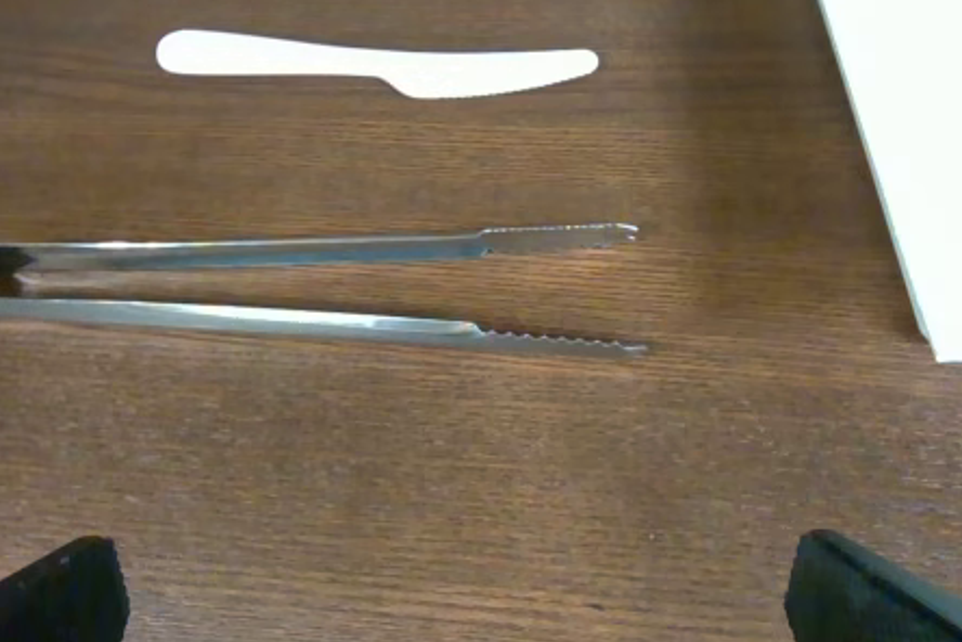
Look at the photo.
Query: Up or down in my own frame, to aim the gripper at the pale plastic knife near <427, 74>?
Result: Up.
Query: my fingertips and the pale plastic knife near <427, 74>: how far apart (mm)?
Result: 215 mm.
